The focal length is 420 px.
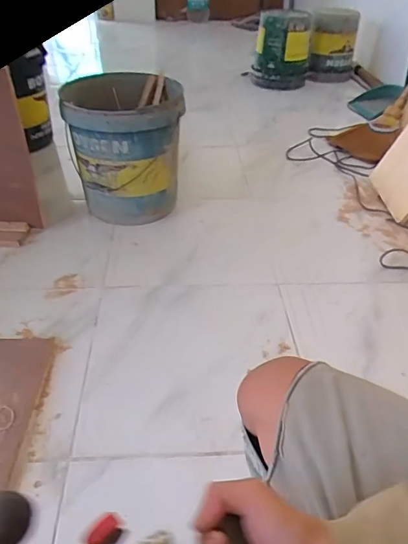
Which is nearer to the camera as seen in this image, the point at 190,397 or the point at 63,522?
the point at 63,522

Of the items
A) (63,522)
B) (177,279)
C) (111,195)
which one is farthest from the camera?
(111,195)

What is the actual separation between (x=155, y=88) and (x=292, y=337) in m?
0.731

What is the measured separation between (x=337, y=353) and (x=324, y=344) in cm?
3.1

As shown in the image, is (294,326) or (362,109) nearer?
(294,326)

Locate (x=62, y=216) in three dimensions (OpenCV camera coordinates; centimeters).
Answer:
(-42.2, -16.5, 126.0)

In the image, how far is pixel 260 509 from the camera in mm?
312

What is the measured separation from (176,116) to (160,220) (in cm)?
26.7

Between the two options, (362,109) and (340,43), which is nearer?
(362,109)

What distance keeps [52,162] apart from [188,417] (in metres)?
1.180

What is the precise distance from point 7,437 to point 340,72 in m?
2.111

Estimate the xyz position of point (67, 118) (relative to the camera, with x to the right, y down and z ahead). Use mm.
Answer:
(-325, -365, 1007)

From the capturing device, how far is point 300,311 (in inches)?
35.94

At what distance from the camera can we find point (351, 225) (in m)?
1.183

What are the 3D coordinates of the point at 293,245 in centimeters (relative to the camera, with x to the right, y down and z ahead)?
(23.6, -6.9, 111.8)

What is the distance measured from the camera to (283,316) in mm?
899

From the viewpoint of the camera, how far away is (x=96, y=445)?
2.208 feet

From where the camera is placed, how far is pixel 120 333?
85.4 cm

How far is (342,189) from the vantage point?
1.304 m

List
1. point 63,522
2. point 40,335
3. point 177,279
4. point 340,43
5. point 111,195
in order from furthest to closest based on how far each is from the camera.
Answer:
1. point 340,43
2. point 111,195
3. point 177,279
4. point 40,335
5. point 63,522

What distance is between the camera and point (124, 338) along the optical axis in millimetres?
846

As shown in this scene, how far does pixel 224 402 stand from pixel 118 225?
1.909 feet

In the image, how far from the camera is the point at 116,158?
3.299ft
